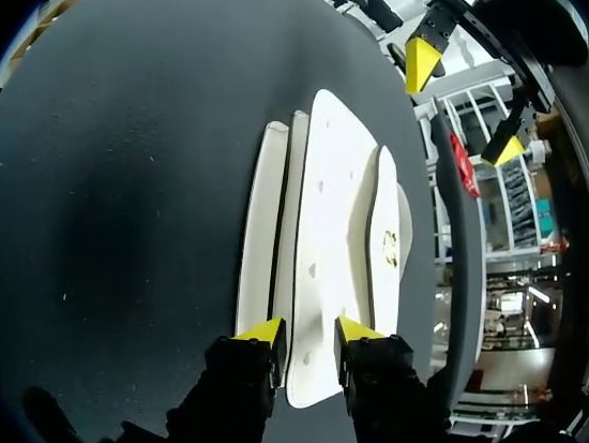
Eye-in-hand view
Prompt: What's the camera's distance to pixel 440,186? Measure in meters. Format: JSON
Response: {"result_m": 0.942}

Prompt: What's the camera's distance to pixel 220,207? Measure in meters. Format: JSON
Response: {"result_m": 0.149}

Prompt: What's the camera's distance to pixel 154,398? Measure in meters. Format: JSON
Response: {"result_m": 0.090}

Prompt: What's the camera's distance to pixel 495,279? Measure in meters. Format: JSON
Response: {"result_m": 1.885}

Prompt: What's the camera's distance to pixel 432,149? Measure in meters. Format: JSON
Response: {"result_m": 2.269}

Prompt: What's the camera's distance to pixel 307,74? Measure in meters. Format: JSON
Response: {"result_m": 0.238}

